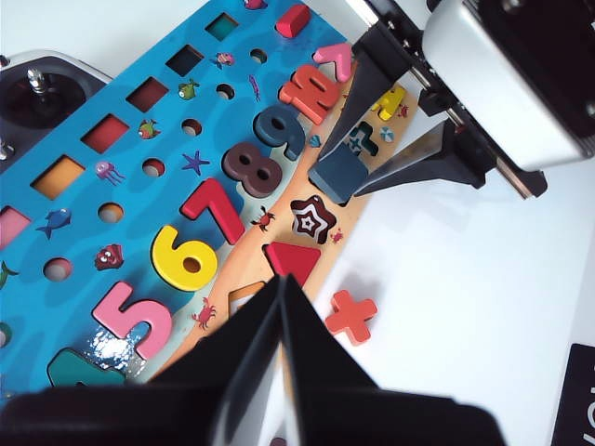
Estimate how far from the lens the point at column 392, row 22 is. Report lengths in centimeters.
20.0

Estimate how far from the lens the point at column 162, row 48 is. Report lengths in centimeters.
30.3

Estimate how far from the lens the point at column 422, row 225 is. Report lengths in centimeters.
34.2

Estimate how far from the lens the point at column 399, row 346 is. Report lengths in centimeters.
29.1

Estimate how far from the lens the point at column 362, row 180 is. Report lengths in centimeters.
24.4

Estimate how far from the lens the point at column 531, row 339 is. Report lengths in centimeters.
30.9

